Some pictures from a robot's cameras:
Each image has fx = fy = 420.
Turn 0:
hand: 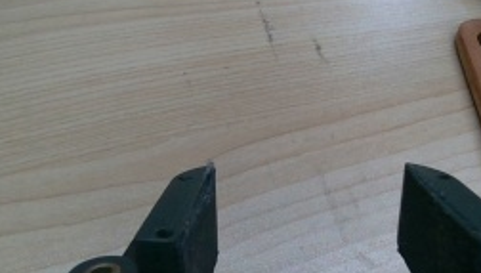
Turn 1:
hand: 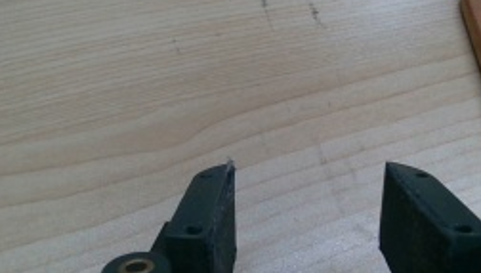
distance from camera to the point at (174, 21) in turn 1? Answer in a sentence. The camera is separated from the point at (174, 21) in turn 1 by 192 mm.
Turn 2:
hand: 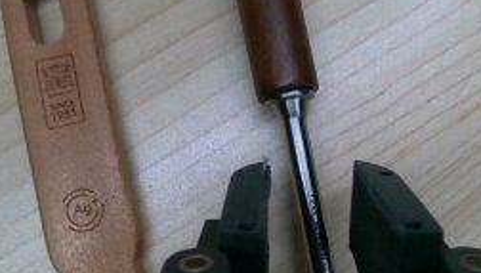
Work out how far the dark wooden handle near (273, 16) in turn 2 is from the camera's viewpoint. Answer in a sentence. The z-distance from the camera to the dark wooden handle near (273, 16) in turn 2 is 114 mm.
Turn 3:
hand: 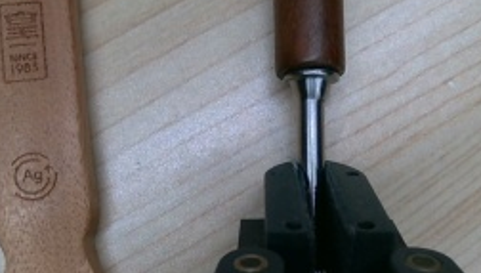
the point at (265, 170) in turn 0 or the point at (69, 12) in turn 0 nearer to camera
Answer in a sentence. From the camera's viewpoint, the closer of the point at (265, 170) in turn 0 and the point at (69, 12) in turn 0 is the point at (265, 170) in turn 0.
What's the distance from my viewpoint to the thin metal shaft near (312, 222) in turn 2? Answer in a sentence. The camera's distance to the thin metal shaft near (312, 222) in turn 2 comes out to 92 mm.
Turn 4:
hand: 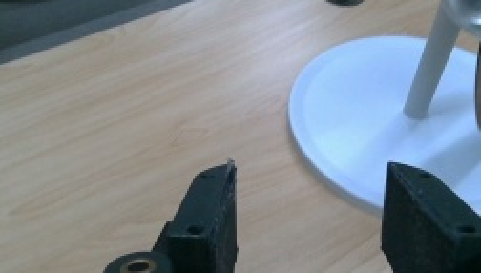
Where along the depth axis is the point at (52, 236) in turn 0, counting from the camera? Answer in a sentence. Looking through the camera, the point at (52, 236) in turn 0 is about 153 mm away.
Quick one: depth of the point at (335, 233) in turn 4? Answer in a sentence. The image puts the point at (335, 233) in turn 4 at a depth of 276 mm.
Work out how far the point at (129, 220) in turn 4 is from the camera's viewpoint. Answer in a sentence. The distance between the lens and the point at (129, 220) in turn 4 is 293 mm.
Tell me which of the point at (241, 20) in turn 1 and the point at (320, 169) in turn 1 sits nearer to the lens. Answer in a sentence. Of the point at (241, 20) in turn 1 and the point at (320, 169) in turn 1, the shallower in depth is the point at (320, 169) in turn 1.
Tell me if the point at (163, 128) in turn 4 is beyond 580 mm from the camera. no
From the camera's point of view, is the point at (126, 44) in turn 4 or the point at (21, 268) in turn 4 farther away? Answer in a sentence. Comparing the point at (126, 44) in turn 4 and the point at (21, 268) in turn 4, the more distant object is the point at (126, 44) in turn 4.
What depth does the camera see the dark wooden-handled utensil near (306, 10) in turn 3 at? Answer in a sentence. The distance from the camera to the dark wooden-handled utensil near (306, 10) in turn 3 is 88 mm.
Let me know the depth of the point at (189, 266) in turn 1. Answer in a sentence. The image puts the point at (189, 266) in turn 1 at a depth of 72 mm.
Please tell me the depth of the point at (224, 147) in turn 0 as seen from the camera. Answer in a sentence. The estimated depth of the point at (224, 147) in turn 0 from the camera is 171 mm.
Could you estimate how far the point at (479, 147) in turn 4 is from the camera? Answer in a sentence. The point at (479, 147) in turn 4 has a depth from the camera of 309 mm.
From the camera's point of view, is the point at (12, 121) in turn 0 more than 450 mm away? no
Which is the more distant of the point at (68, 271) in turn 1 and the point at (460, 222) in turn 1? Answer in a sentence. From the camera's viewpoint, the farther of the point at (68, 271) in turn 1 and the point at (460, 222) in turn 1 is the point at (68, 271) in turn 1.
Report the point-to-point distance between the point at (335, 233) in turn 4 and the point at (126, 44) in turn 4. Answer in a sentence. In the real scene, the point at (335, 233) in turn 4 and the point at (126, 44) in turn 4 are separated by 285 mm, point to point.
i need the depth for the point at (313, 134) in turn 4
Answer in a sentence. Looking through the camera, the point at (313, 134) in turn 4 is about 325 mm away.
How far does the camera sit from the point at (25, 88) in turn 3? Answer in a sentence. The distance from the camera to the point at (25, 88) in turn 3 is 108 mm.
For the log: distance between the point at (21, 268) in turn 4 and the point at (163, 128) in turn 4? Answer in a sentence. The straight-line distance between the point at (21, 268) in turn 4 and the point at (163, 128) in turn 4 is 145 mm.
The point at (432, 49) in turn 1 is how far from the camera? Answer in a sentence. The distance between the lens and the point at (432, 49) in turn 1 is 178 mm.
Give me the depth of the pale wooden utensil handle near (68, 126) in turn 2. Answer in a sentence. The pale wooden utensil handle near (68, 126) in turn 2 has a depth from the camera of 118 mm.
